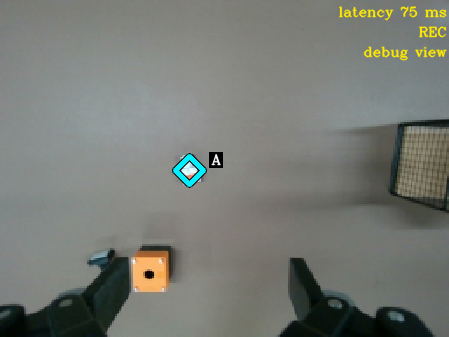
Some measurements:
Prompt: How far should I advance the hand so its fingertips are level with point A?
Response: 41.8 cm.

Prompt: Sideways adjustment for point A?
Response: 6.9 cm to the left.

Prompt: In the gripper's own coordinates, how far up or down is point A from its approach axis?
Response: 2.7 cm up.

